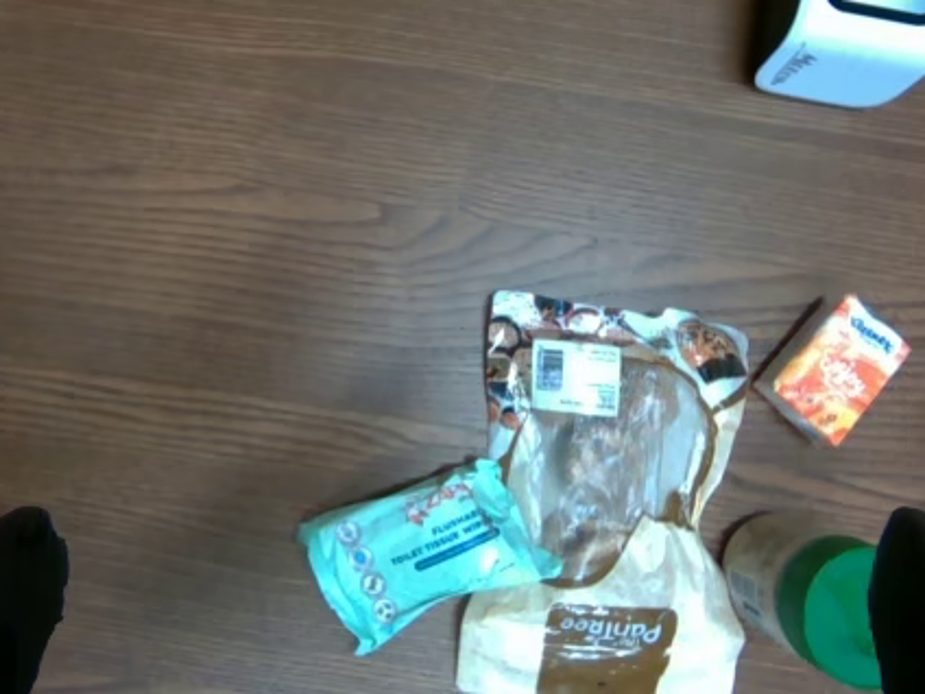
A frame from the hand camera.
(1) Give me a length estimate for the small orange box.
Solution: 7.7 centimeters
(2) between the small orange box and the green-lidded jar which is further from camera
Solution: the small orange box
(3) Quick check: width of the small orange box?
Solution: 5.4 centimeters
